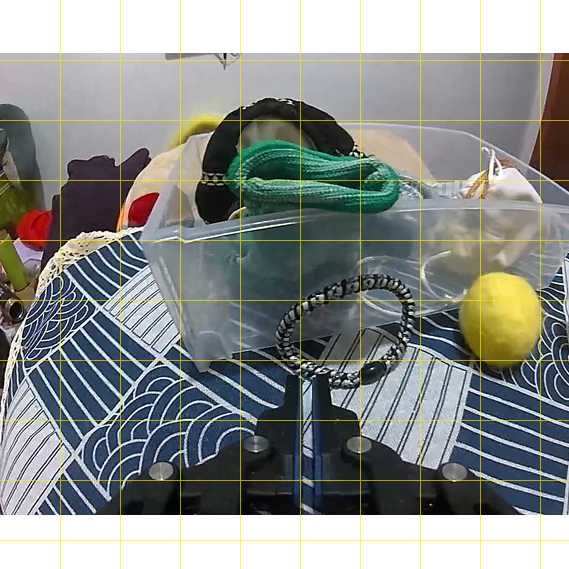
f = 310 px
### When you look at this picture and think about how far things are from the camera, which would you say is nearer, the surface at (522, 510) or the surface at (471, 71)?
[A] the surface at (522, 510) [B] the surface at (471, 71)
A

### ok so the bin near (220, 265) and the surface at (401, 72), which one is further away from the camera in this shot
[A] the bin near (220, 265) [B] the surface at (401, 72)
B

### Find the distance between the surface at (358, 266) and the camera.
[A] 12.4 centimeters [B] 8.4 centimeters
A

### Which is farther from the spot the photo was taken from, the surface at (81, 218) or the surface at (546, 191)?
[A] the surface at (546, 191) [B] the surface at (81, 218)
B

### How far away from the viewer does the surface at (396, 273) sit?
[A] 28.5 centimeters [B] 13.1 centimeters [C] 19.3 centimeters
B

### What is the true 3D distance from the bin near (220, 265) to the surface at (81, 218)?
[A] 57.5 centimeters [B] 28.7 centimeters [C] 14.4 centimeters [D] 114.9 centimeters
A

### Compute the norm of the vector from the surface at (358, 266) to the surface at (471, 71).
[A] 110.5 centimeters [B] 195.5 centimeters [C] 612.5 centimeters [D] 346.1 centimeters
B

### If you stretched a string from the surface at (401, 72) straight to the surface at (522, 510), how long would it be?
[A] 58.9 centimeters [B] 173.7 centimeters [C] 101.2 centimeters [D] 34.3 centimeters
B

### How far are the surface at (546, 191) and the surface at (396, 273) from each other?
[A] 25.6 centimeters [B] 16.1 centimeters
B

